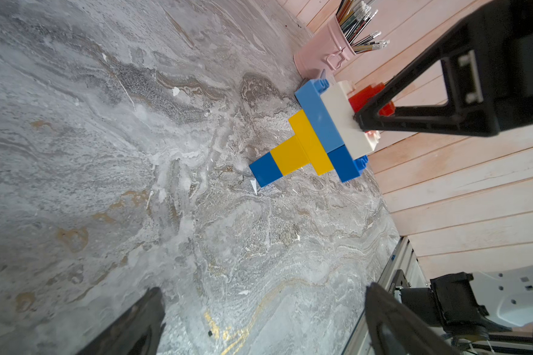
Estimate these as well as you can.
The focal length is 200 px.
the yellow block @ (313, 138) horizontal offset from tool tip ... 4.6 cm right
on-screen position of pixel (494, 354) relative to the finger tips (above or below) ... below
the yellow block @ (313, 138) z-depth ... 19.1 cm
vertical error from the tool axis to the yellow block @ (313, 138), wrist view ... 3.2 cm up
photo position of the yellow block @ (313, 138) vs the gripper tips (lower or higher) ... higher
